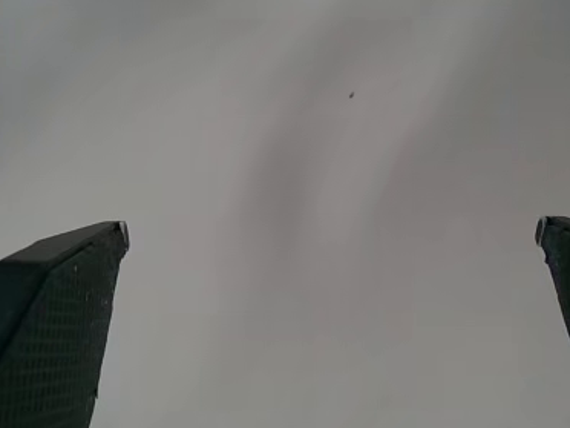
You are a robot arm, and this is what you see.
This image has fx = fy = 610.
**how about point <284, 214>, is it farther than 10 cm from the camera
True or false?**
true

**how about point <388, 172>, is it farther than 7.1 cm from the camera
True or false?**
true

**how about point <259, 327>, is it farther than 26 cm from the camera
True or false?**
false

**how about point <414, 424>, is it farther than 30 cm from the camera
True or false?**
false

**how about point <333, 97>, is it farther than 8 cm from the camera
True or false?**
true

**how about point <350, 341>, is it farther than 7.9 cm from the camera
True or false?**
true

